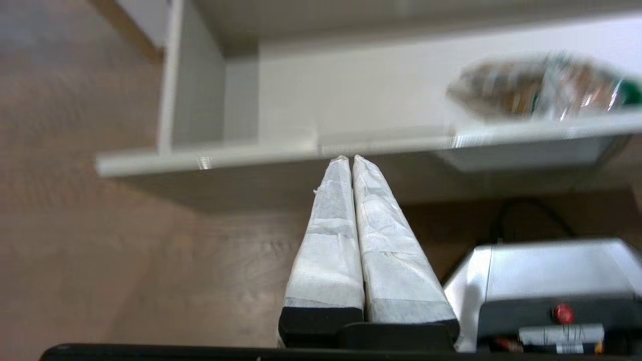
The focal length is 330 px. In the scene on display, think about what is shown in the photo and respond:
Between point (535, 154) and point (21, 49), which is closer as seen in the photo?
point (535, 154)

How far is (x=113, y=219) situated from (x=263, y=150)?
0.875 metres

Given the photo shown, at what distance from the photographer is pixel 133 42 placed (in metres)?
1.036

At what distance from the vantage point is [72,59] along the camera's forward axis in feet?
3.770

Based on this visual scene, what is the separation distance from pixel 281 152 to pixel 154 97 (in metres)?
0.953

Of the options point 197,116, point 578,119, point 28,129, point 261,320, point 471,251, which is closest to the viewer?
point 578,119

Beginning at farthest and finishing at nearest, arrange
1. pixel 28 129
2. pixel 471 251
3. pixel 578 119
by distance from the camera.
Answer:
1. pixel 28 129
2. pixel 471 251
3. pixel 578 119

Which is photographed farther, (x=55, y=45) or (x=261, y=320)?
(x=55, y=45)

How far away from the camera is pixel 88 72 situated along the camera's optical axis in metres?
1.122

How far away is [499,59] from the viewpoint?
1.695 feet

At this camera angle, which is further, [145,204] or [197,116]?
[145,204]

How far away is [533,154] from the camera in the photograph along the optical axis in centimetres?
31.4

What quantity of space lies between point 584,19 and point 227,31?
0.583 m

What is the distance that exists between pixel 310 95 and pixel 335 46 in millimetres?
102

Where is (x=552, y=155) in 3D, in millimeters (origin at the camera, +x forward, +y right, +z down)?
(322, 232, -32)

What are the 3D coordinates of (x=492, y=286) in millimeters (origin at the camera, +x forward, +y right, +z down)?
(563, 299, 173)

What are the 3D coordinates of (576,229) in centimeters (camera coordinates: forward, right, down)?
(79.5, 63.3, 10.4)

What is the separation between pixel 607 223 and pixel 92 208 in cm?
141.0

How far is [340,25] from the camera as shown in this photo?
545mm

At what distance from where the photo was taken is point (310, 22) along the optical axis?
0.533 metres

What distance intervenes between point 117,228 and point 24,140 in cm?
50.8

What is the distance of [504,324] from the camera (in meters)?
0.551

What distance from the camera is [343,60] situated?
0.550 meters
